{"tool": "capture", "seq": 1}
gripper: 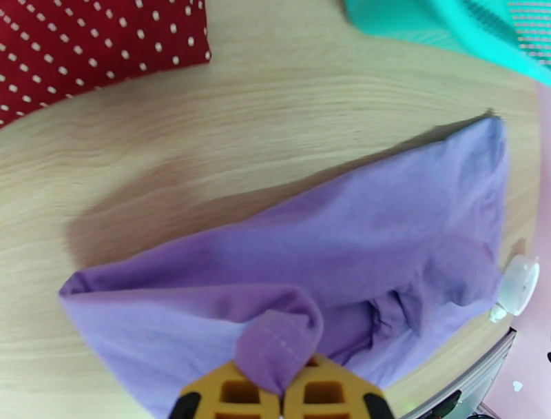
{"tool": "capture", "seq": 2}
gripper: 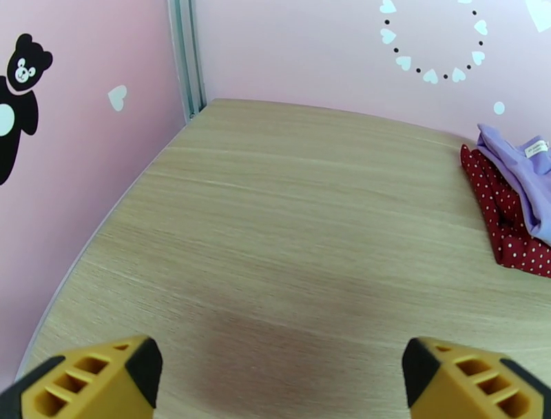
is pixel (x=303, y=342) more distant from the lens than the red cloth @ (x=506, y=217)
No.
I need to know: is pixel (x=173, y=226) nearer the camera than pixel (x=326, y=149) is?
Yes.
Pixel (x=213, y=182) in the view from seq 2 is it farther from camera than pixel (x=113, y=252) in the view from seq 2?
Yes.
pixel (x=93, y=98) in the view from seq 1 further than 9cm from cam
Yes.
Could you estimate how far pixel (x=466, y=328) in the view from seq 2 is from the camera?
17.4cm.
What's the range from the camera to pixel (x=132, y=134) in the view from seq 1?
13.6cm.
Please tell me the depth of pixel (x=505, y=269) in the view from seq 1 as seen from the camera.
30.3cm.
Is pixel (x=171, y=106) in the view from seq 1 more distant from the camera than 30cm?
No.
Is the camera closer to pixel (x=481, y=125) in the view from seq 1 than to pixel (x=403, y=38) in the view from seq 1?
No.
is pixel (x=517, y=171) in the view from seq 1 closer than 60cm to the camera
Yes.
